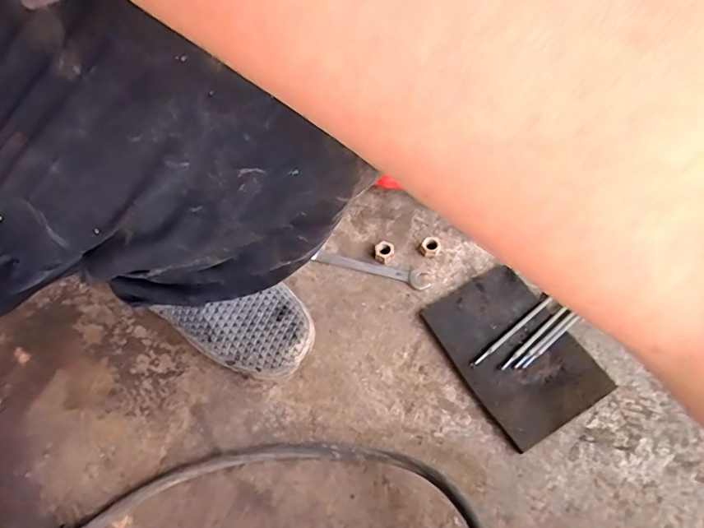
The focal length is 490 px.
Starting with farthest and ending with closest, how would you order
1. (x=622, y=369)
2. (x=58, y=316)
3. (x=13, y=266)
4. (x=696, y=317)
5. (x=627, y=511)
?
1. (x=58, y=316)
2. (x=622, y=369)
3. (x=627, y=511)
4. (x=13, y=266)
5. (x=696, y=317)

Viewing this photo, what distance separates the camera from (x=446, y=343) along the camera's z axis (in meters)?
0.52

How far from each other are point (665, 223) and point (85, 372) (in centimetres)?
56.8

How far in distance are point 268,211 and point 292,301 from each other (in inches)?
13.54

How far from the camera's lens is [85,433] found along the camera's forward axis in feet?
1.61

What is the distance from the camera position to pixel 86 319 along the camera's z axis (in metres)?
0.55

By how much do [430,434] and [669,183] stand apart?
44.6cm

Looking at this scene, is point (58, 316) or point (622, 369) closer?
point (622, 369)

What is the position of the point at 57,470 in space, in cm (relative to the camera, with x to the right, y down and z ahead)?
(-28.7, 20.1, 47.4)

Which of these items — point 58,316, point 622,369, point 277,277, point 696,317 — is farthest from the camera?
point 58,316

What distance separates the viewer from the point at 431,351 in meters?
0.52

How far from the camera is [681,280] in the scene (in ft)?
0.31

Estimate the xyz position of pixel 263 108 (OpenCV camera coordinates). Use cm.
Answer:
(-2.4, -4.2, 13.2)

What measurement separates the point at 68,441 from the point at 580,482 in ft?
1.64

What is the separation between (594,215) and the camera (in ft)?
0.28

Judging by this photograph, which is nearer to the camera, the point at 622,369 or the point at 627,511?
the point at 627,511

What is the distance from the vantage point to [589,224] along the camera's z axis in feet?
0.28

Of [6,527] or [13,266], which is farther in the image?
[6,527]

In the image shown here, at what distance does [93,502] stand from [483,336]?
0.41 m

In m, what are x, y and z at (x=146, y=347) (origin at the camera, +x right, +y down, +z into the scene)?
(-0.224, 0.091, 0.532)

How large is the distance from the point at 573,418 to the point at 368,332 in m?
0.22

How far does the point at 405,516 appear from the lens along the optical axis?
446 mm

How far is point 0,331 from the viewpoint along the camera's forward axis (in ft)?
1.79
